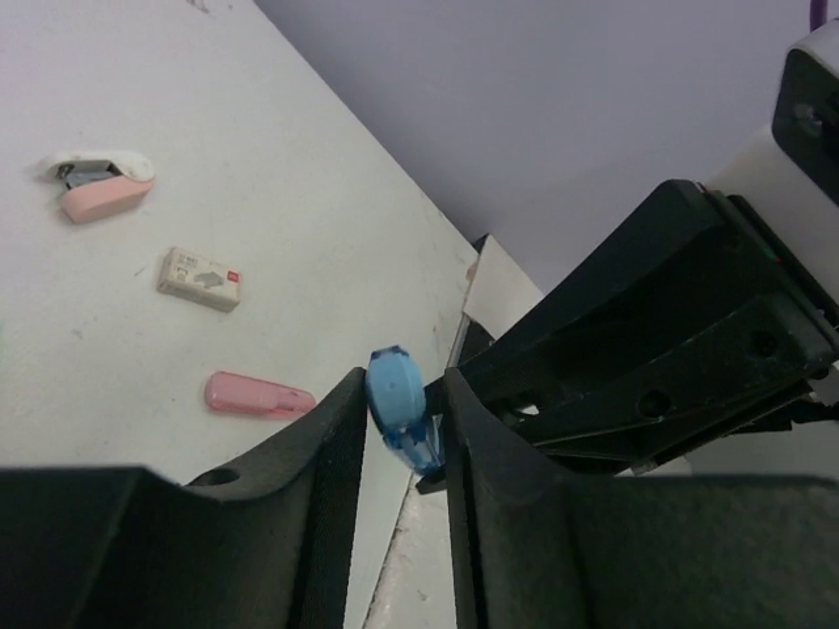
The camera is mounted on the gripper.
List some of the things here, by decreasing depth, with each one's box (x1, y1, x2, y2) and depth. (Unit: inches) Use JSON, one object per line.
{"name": "white rectangular eraser", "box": [157, 248, 241, 312], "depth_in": 14.2}
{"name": "pink plastic cap", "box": [205, 371, 316, 418], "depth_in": 13.7}
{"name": "pink and white stapler", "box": [42, 151, 155, 223], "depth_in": 13.2}

